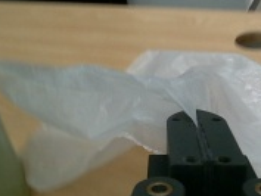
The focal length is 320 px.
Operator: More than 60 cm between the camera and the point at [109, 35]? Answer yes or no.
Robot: No
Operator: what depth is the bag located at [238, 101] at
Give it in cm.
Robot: 26.1 cm
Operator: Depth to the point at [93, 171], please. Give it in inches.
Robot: 10.1 in
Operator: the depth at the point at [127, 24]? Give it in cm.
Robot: 48.2 cm
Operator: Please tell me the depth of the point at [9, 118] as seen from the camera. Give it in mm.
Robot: 338 mm
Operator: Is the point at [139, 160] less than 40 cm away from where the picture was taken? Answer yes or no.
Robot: Yes
